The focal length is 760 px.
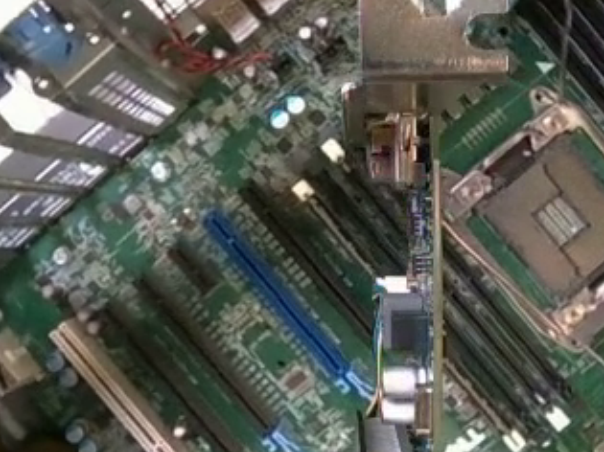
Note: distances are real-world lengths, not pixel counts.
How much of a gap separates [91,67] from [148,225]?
119mm

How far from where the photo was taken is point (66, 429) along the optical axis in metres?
0.335

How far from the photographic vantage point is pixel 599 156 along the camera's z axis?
0.323 metres

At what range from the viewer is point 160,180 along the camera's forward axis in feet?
1.112

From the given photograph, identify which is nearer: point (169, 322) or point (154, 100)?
point (154, 100)

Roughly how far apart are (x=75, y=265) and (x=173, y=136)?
7.2 centimetres

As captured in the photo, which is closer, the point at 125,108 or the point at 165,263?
the point at 125,108

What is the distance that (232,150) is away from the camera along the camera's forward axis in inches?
13.23

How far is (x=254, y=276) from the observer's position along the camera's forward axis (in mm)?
328

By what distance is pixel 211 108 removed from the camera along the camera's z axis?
1.105 ft

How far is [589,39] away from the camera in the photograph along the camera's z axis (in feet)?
1.048

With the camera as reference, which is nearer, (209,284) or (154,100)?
(154,100)

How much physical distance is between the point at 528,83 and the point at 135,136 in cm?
16.9

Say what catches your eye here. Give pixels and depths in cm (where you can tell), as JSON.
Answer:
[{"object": "square silver CPU socket", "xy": [566, 211], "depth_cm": 32.3}, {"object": "gpu", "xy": [430, 336], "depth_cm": 14.1}, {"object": "silver metal end bracket", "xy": [430, 29]}]

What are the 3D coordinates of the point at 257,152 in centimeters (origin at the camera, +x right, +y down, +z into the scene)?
(-1.9, -3.2, 33.5)

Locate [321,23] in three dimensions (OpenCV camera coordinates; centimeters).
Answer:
(0.8, -8.5, 32.1)

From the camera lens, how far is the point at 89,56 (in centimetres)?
22.9

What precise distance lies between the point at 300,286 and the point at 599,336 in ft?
0.436
